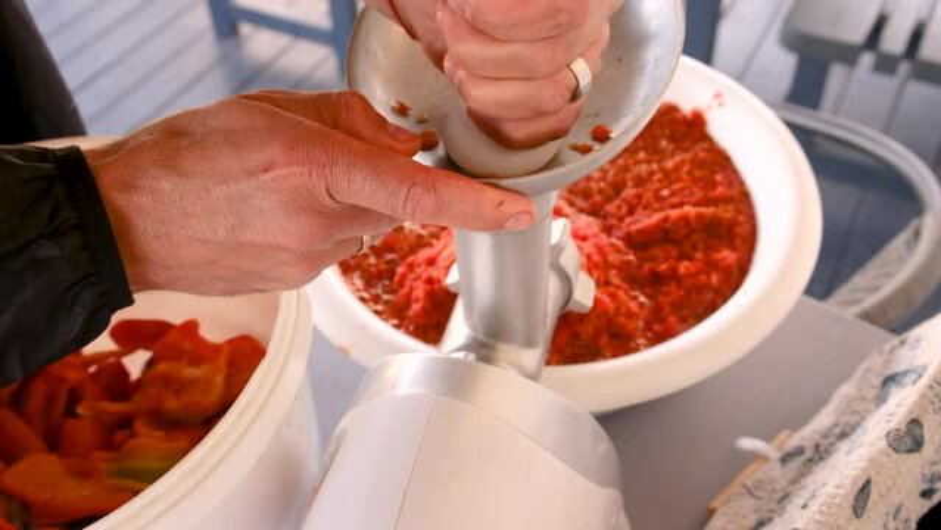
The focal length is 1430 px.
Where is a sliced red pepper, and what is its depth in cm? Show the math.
Location: (183, 390)
Edge pixels: (133, 399), (224, 383)
Apparent size = √((224 - 133)² + (399 - 383)²) = 92 px
True size ≈ 5.7 cm
Distance from the camera = focal length × true size / apparent size = 1430 × 5.7 / 92 = 88.6 cm
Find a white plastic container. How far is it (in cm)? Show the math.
Location: (710, 336)
Edge pixels: (361, 362), (816, 199)
Apparent size = √((816 - 361)² + (362 - 199)²) = 483 px
True size ≈ 31.0 cm
Distance from the camera = focal length × true size / apparent size = 1430 × 31.0 / 483 = 91.8 cm
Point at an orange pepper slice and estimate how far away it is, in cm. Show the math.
Location: (240, 365)
Edge pixels: (226, 405), (251, 336)
Apparent size = √((251 - 226)² + (405 - 336)²) = 73 px
True size ≈ 4.6 cm
Distance from the camera = focal length × true size / apparent size = 1430 × 4.6 / 73 = 90.1 cm
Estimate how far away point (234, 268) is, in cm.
77.5
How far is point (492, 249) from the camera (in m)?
0.752
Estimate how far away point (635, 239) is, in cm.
100.2
